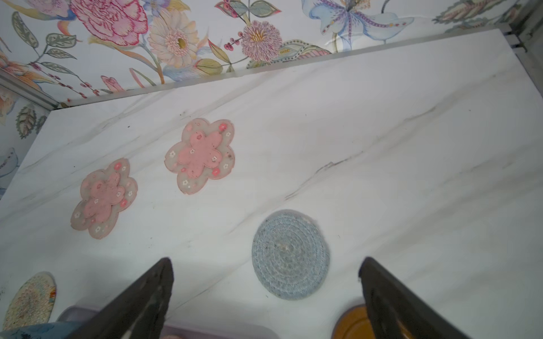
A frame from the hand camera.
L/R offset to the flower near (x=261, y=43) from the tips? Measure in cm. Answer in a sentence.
The lateral offset of the flower near (x=261, y=43) from the gripper fingertips is 0.1 centimeters left.
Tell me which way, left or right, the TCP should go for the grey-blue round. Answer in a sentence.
Relative to my fingers, the grey-blue round is on my right.
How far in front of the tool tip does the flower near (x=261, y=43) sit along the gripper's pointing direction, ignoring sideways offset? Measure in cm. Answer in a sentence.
The gripper's remaining advance to be level with the flower near (x=261, y=43) is 42.2 centimeters.
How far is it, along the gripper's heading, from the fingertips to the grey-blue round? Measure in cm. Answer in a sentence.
Projected onto the approach axis, the distance from the fingertips to the grey-blue round comes to 12.0 centimeters.
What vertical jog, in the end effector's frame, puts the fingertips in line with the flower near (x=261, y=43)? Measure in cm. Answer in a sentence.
The TCP, moving up or down in the gripper frame to center on the flower near (x=261, y=43), needs to go 11.5 centimeters up.
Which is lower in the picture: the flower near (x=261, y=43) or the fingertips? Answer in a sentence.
In the picture, the fingertips appear lower than the flower near (x=261, y=43).
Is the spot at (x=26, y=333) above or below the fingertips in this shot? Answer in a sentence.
In the shot, the spot at (x=26, y=333) is below the fingertips.
